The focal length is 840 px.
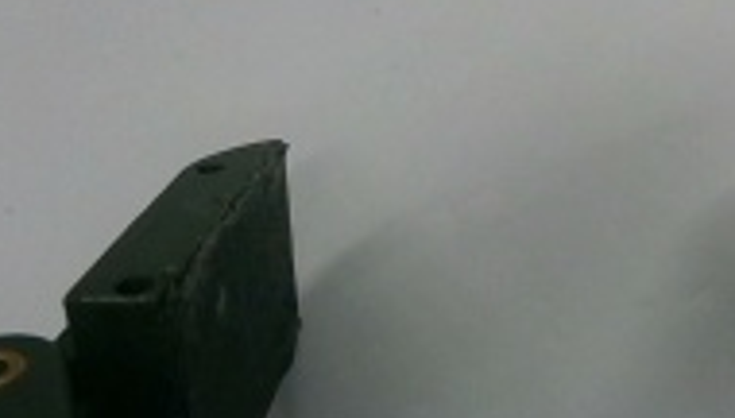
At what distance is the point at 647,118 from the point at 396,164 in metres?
0.04

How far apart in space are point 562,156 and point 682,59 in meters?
0.03

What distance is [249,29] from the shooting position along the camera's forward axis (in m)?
0.13

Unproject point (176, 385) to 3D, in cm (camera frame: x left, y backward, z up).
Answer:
(1.5, -7.1, -1.4)

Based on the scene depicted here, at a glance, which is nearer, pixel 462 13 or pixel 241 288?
pixel 241 288

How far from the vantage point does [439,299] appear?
0.11 metres

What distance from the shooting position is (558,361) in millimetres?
103

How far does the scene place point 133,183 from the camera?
0.12 meters

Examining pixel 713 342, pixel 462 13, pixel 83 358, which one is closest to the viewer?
pixel 83 358

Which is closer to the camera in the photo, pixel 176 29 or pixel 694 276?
pixel 694 276

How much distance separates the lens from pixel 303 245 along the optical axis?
116mm

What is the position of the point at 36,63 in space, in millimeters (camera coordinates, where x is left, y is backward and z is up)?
(49, -135, 22)

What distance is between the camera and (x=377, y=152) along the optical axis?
0.12 meters

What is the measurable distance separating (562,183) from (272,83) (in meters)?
0.04

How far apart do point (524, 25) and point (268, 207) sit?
0.180ft

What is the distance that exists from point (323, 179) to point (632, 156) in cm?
4.3

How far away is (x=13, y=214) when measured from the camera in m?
0.12

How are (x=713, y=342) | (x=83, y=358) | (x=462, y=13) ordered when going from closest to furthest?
(x=83, y=358)
(x=713, y=342)
(x=462, y=13)

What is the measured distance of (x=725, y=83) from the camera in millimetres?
117

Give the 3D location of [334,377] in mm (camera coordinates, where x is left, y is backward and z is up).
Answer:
(4, -107, -21)

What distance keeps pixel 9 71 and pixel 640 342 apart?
100 mm

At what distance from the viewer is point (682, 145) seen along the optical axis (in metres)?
0.11

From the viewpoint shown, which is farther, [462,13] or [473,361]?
[462,13]
